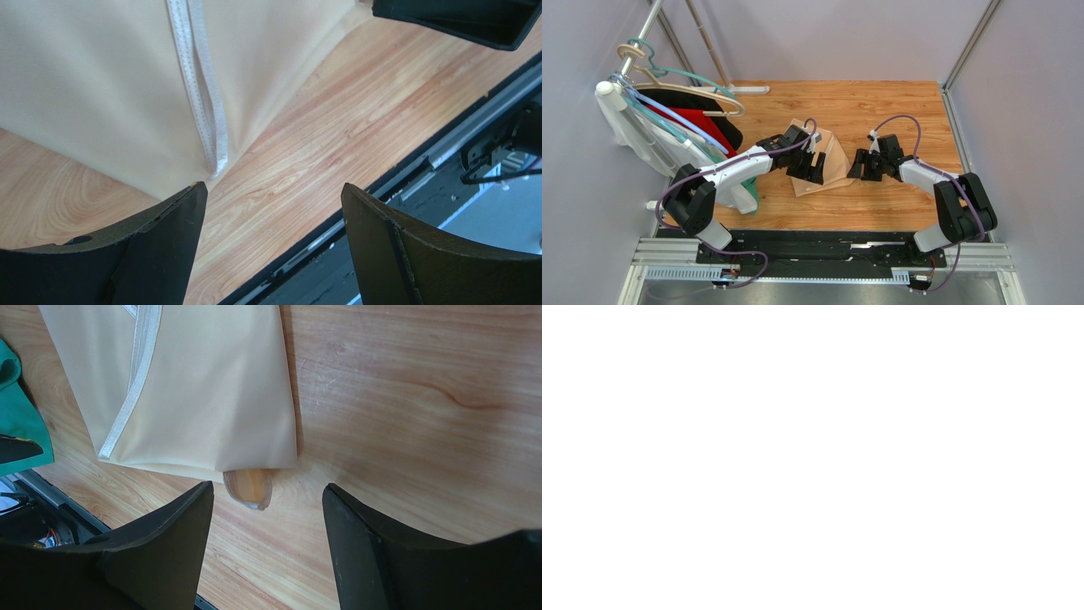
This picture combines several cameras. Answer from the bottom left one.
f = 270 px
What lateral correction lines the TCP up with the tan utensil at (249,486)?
left by 1.0 cm
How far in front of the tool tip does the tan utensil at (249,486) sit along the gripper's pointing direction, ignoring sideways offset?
0.8 cm
